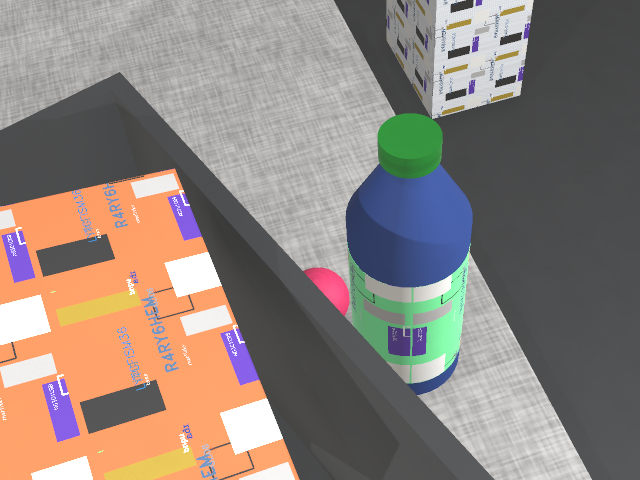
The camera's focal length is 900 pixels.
Distance of the spot at (352,6) relative to the bottle located at (410,254)?
1: 3839 millimetres
2: 1760 millimetres
Answer: 2
depth of the bottle located at (410,254)
1: 438 millimetres
2: 115 millimetres
3: 225 millimetres
Answer: 1
Could you work out the distance between the spot at (339,22) and the spot at (448,149)?
1: 9326 millimetres
2: 2184 millimetres
3: 4513 millimetres
4: 1057 millimetres
Answer: 4
am i right that the spot at (311,470) is further from camera than the spot at (339,22)
1: No
2: Yes
Answer: 1
860 millimetres — is the spot at (500,146) closer than that to the camera?
1: No
2: Yes
Answer: 1
